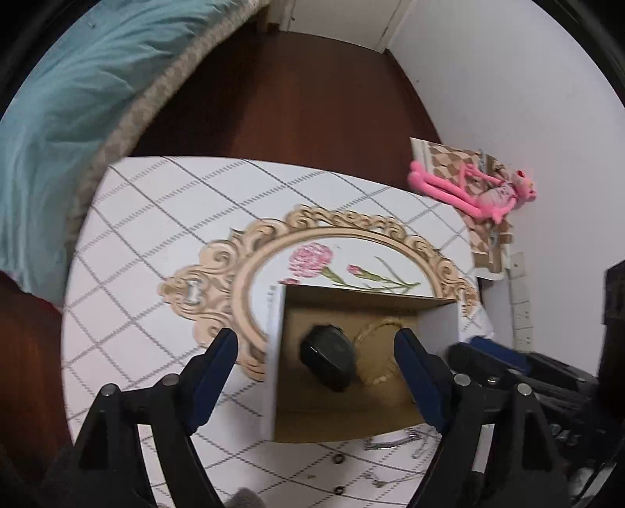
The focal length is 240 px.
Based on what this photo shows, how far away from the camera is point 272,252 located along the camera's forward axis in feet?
0.83

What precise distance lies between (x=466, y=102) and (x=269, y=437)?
135.7 centimetres

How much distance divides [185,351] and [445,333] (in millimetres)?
264

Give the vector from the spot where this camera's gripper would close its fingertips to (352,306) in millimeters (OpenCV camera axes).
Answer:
(40, 8, 116)

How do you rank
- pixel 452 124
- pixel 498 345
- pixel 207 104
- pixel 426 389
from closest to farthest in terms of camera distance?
pixel 426 389, pixel 498 345, pixel 207 104, pixel 452 124

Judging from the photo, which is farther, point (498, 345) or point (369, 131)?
point (369, 131)

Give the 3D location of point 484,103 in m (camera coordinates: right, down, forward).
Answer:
(0.754, -0.718, 0.670)

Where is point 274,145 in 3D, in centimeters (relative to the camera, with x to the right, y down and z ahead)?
(-15.8, -46.7, 84.5)

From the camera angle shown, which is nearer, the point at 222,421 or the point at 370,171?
the point at 222,421

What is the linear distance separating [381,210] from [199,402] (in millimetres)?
295

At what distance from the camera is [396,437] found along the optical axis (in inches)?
8.72

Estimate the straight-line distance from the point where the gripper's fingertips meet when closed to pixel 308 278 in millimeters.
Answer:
126

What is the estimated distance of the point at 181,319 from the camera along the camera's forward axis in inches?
8.25

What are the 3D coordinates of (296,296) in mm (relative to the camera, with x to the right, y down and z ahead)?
(-16, 27, 213)

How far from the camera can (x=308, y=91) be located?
1.01 meters

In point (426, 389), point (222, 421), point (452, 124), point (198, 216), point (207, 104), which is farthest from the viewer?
point (452, 124)

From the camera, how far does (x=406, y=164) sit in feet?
3.31

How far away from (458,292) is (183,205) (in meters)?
0.38

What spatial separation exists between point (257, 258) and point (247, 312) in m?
0.06

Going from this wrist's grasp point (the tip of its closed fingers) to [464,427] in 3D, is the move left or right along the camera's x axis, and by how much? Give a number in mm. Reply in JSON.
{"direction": "right", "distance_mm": 46}

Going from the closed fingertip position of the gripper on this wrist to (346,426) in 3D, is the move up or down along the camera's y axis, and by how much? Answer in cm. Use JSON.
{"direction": "down", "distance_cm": 10.7}

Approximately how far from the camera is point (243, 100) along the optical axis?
35.07 inches

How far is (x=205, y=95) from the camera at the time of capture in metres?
0.85

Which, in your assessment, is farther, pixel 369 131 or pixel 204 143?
pixel 369 131

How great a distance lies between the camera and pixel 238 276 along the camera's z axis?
0.777 ft

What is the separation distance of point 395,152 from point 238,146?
28.05 inches

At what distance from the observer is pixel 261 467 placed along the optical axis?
0.593ft
